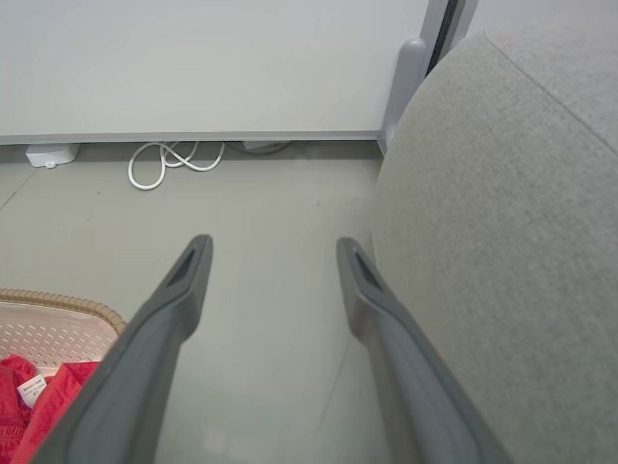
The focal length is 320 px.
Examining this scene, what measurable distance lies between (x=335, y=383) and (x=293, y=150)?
0.488m

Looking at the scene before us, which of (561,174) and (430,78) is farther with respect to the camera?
(430,78)

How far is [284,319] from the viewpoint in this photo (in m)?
0.437

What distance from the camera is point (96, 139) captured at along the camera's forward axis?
0.582m

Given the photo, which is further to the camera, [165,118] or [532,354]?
[165,118]

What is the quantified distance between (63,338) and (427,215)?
37.2cm

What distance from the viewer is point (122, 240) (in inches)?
19.91

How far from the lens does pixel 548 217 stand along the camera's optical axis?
0.143 metres

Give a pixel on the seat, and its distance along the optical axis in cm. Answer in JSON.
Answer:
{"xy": [511, 226], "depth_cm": 15.8}

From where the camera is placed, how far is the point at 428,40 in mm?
509

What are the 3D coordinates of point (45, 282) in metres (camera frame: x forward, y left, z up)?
(0.442, 0.408, -0.079)

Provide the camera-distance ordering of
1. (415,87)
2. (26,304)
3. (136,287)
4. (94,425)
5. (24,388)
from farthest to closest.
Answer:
(415,87) → (136,287) → (24,388) → (26,304) → (94,425)

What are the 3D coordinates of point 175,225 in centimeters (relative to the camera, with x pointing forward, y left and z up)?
(53.8, 23.7, 1.2)

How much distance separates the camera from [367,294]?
0.080 metres

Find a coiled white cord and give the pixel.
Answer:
[170, 164]

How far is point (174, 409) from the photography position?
35.1cm

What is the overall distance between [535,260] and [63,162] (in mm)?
816

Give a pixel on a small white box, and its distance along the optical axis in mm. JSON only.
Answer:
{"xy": [51, 154], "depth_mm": 612}

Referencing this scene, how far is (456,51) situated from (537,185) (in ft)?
0.586

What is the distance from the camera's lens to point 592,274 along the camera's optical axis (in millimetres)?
121
